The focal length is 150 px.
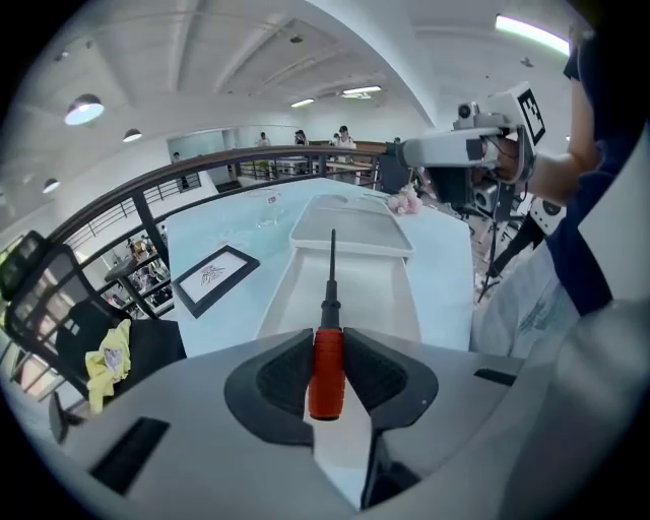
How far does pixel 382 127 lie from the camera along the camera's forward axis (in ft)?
12.961

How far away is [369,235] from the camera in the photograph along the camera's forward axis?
0.251 metres

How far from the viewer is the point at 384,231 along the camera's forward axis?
0.268 m

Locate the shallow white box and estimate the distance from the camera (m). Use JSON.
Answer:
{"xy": [345, 296], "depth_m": 0.238}

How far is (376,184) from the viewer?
2096mm

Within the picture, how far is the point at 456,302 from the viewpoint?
0.790ft

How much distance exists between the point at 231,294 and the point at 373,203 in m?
0.389

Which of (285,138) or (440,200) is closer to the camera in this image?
(440,200)

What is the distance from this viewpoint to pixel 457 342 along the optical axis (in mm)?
177

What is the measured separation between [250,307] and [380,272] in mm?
230

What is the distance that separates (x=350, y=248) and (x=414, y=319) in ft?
0.421

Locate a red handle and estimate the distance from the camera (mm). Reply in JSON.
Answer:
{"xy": [325, 371], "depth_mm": 88}

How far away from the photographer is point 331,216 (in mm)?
304

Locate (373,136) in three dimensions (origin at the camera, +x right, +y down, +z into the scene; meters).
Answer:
(1.636, -4.073, 4.248)

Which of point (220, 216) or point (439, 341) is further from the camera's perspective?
point (220, 216)

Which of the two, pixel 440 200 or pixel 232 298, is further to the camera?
pixel 232 298

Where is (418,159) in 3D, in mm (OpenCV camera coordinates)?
(86, -89, 113)

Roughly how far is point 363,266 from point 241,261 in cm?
24.2

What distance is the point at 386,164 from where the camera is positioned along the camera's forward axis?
5.456ft
